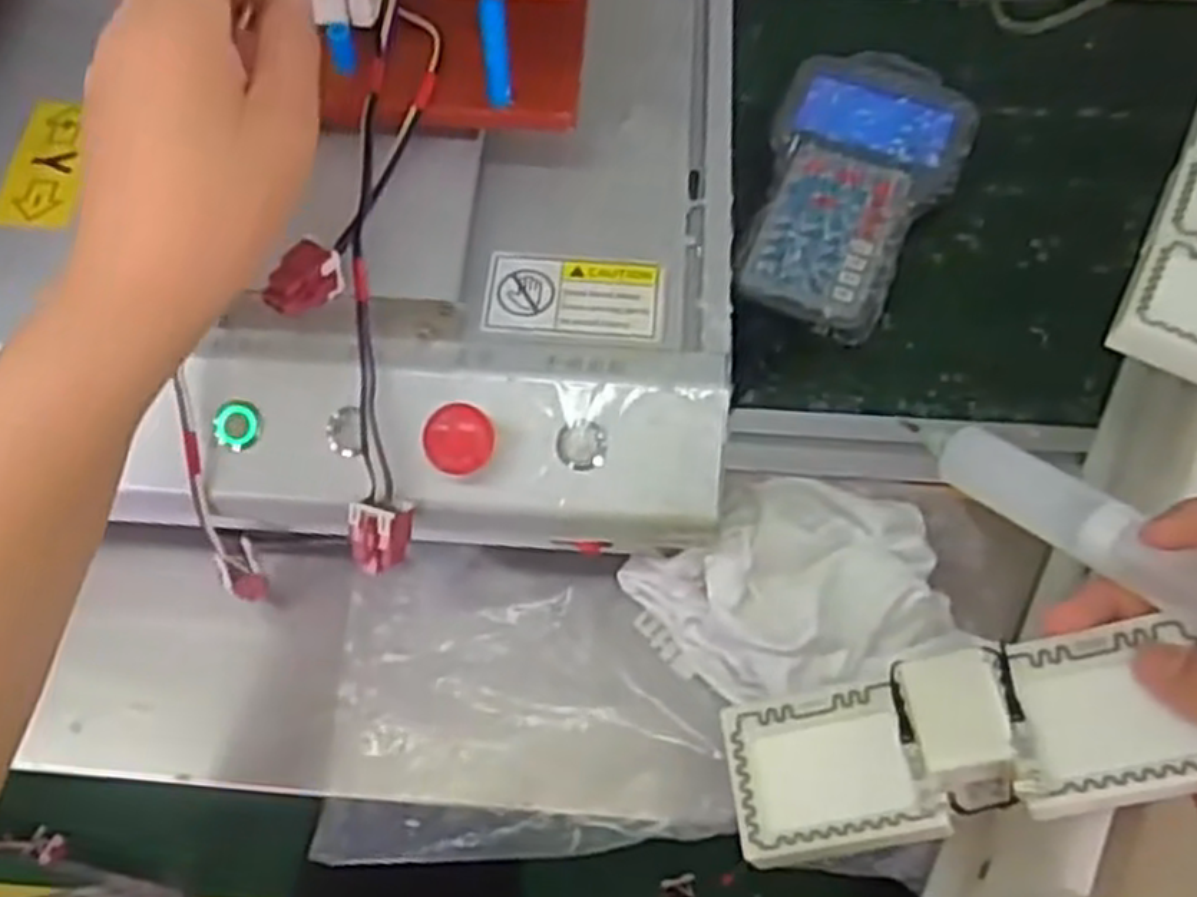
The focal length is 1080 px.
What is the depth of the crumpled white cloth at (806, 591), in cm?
51.1
